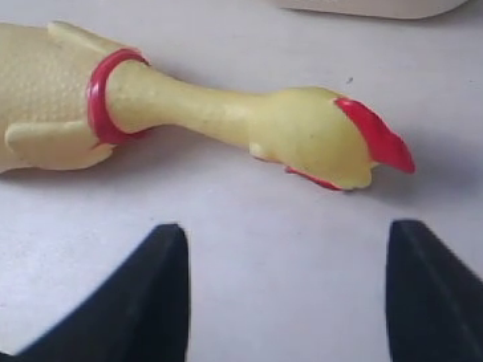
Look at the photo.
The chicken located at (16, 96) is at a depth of 343 mm.
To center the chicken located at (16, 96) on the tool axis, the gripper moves 138 mm to the left and 49 mm down.
